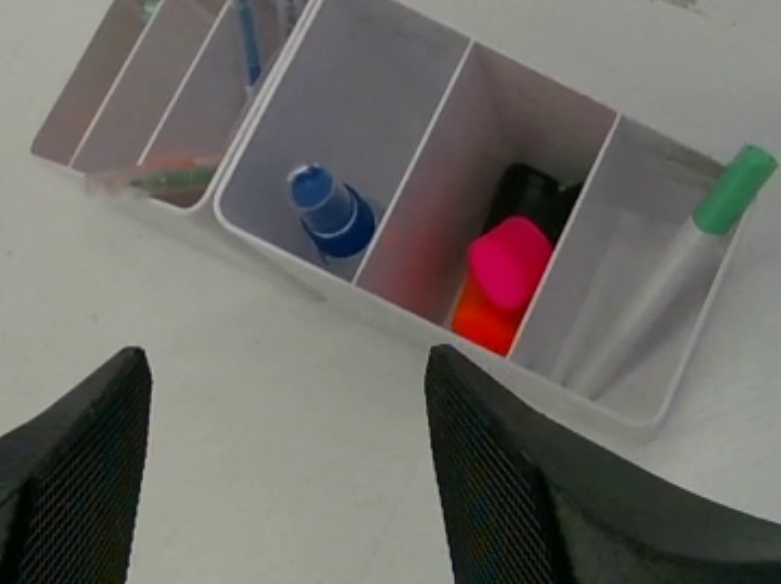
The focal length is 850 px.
> If I wanted my jaws lined up with the organizer at (x=375, y=85), how far would I slide sideways? (in centimetres)
right: 3.0 centimeters
> Is the blue-capped bottle at (x=329, y=208) to the gripper's left or to its right?
right
> How far to go forward till I'm level with the blue-capped bottle at (x=329, y=208)? (in centimetres)
10.1 centimeters
> I need the distance between the fingertips and the green-topped marker at (x=671, y=267). (in centimetres)
18.6 centimeters
> Approach-axis distance from fingertips to the organizer at (x=375, y=85), please. (in centimetres)
16.3 centimeters
